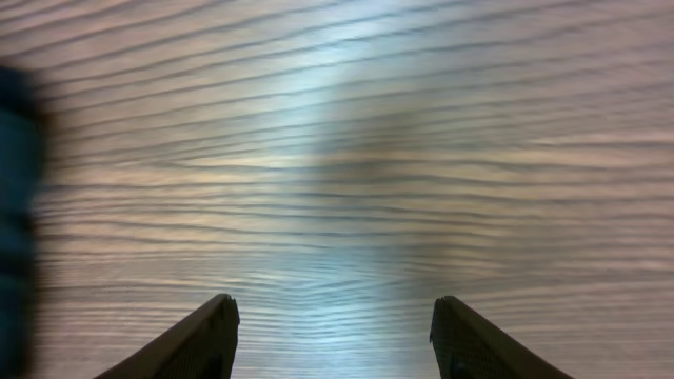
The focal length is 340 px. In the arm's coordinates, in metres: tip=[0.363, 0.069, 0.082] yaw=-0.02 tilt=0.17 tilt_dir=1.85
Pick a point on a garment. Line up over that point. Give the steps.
Garment: pixel (22, 148)
Where the gripper would land: (343, 209)
Offset right in the picture ≈ -0.174 m
Offset up in the picture ≈ 0.030 m
Picture right, in the arm's axes = (cos(yaw), sin(yaw)) = (cos(-0.02), sin(-0.02)) = (1.000, -0.020)
Picture up, in the arm's axes = (-sin(yaw), cos(yaw)) = (0.020, 1.000)
Move = offset right × picture right + offset up × picture up = -0.174 × (1.000, -0.020) + 0.030 × (0.020, 1.000) = (-0.173, 0.033) m
New position = tip + move = (0.363, 0.069) + (-0.173, 0.033) = (0.190, 0.102) m
Length of the move = √((-0.173)² + 0.033²) = 0.176 m
Lined up already (within 0.02 m)? 0.176 ≥ 0.02, so no
